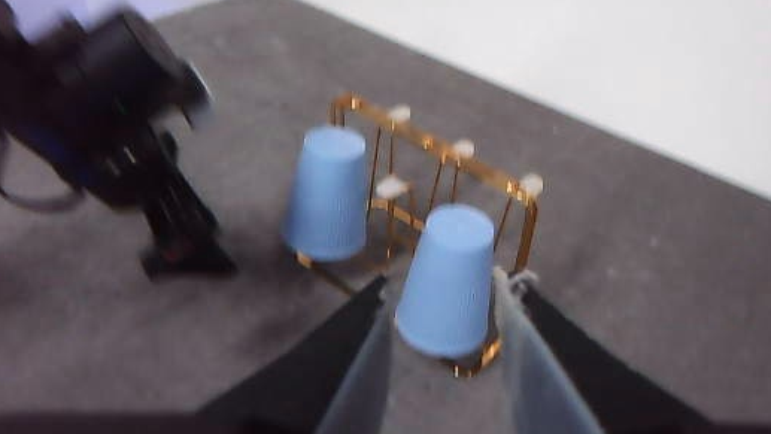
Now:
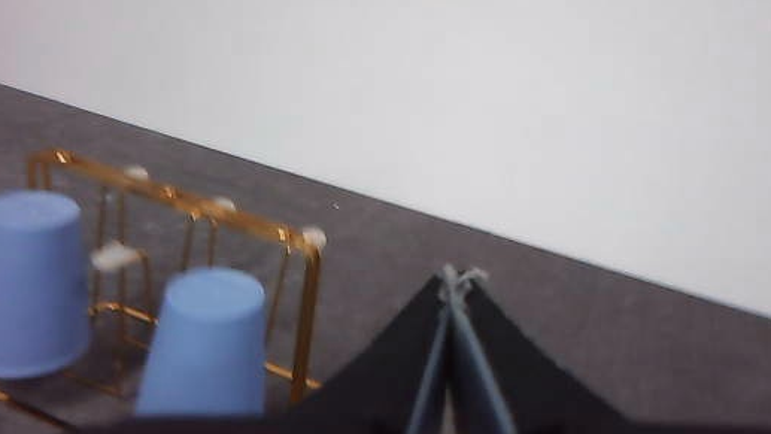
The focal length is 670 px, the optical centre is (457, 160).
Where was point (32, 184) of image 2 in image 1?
[333, 120]
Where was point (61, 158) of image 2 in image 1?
[353, 105]
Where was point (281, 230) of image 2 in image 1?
[509, 183]
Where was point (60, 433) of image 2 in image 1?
[348, 299]
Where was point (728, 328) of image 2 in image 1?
out of view
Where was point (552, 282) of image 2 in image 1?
[754, 226]
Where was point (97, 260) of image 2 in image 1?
[379, 188]
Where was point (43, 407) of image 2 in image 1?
[338, 276]
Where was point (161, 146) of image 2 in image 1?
[413, 62]
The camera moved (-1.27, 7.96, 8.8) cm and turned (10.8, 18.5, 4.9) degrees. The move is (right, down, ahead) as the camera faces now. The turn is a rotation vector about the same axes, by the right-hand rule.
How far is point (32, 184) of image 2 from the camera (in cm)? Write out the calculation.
Match in image 1: (333, 120)
Lens distortion: small
Corrected for the turn = (333, 120) rotated by (-10.8, -18.5, -4.9) degrees = (85, 273)
Parallax in y = 273 − 184 = 89 px
Pixels from centre = 273 − 160 = 113 px
Depth = (focal length × move down − pixels from centre × move ahead) ÷ parallax = (670 × 7.96 − 113 × 8.8) ÷ 89 = (5333.2 − 994.4) ÷ 89 = 4338.8 ÷ 89 = 48.8 cm
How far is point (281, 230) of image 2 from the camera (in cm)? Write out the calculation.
Match in image 1: (509, 183)
Lens distortion: small
Corrected for the turn = (509, 183) rotated by (-10.8, -18.5, -4.9) degrees = (295, 320)
Parallax in y = 320 − 230 = 90 px
Pixels from centre = 320 − 160 = 160 px
Depth = (focal length × move down − pixels from centre × move ahead) ÷ parallax = (670 × 7.96 − 160 × 8.8) ÷ 90 = (5333.2 − 1408) ÷ 90 = 3925.2 ÷ 90 = 43.6 cm
